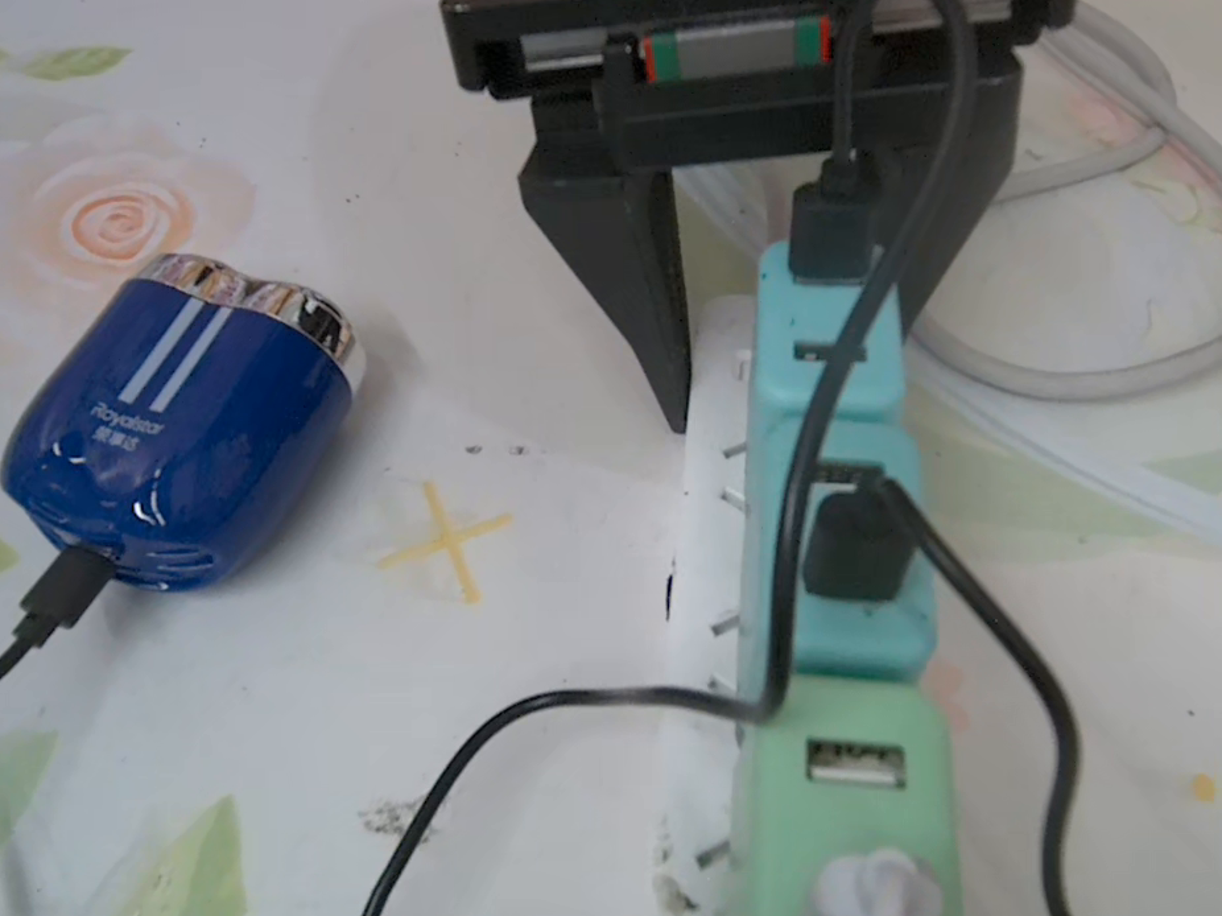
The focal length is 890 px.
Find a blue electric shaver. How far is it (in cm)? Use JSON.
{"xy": [174, 430], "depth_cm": 17.7}
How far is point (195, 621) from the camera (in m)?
0.188
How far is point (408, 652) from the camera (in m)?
0.190
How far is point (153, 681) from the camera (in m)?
0.180
